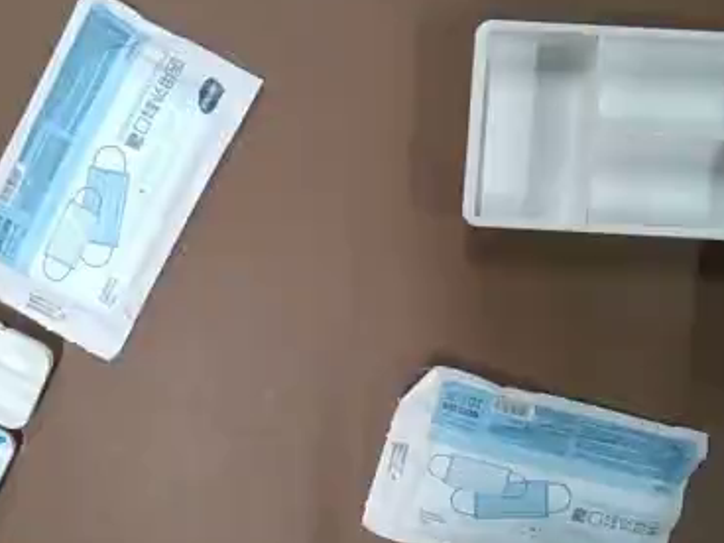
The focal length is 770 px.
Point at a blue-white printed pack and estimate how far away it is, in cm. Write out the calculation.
Position in the image: (136, 113)
Endpoints: (25, 312), (174, 35)
Apparent size = sqrt((174 - 25)^2 + (312 - 35)^2) = 315 px
Physical size ≈ 24.1 cm
Depth = focal length * physical size / apparent size = 770 * 24.1 / 315 = 58.9 cm
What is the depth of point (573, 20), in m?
0.56
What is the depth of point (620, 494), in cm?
59.3
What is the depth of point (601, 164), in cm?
57.5
